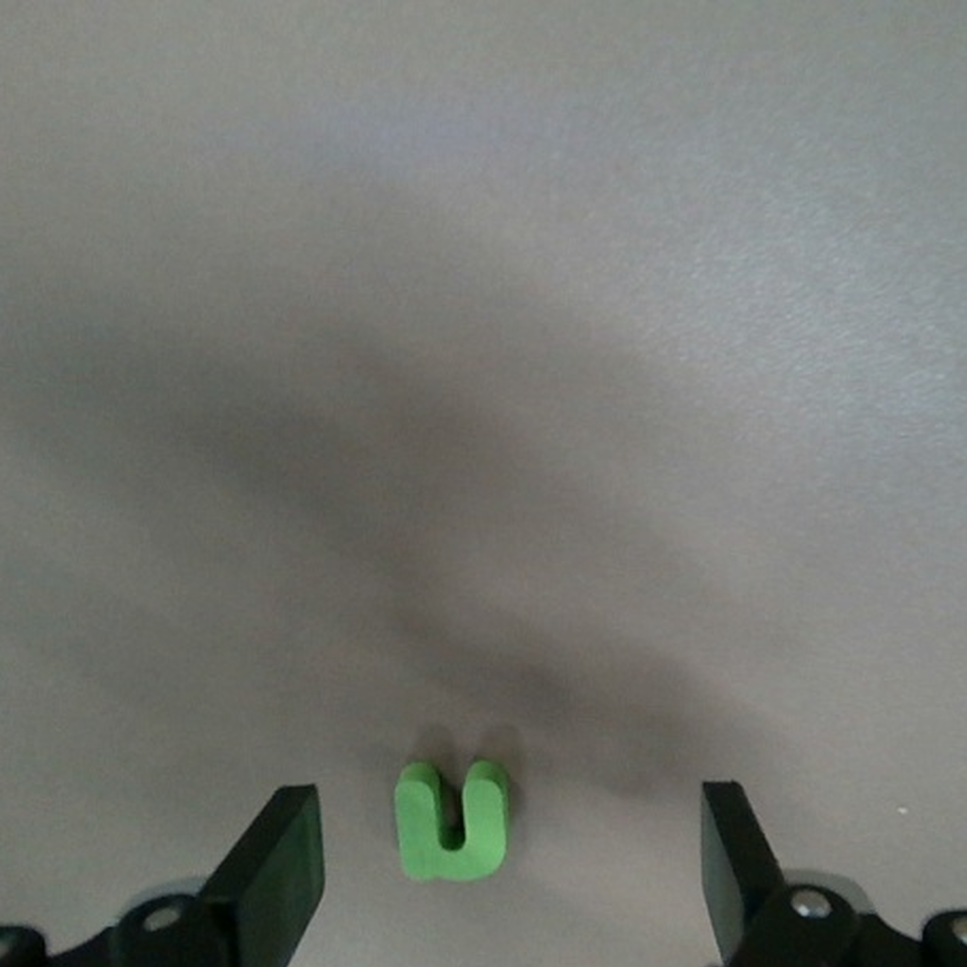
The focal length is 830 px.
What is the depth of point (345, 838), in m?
0.183
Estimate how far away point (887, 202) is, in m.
0.151
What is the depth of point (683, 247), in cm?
15.4
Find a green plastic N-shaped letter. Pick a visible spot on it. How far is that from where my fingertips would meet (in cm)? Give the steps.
Where the fingertips would meet: at (511, 813), depth ≈ 16.4 cm
Green plastic N-shaped letter: at (464, 851), depth ≈ 17.3 cm
Forward = object depth − fingertip depth = 17.3 − 16.4 = 0.9 cm
Right of the fingertips ≈ -1.0 cm
Down from the fingertips ≈ 1.1 cm
Distance = √(forward² + right² + down²) = √(0.9² + (-1.0)² + 1.1²) = 1.7 cm
